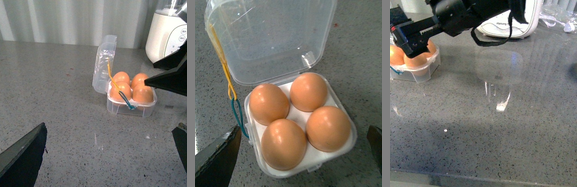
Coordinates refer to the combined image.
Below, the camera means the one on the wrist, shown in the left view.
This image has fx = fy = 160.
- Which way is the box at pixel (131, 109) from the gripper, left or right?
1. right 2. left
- 1.
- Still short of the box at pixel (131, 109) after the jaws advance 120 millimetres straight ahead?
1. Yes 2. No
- 1.
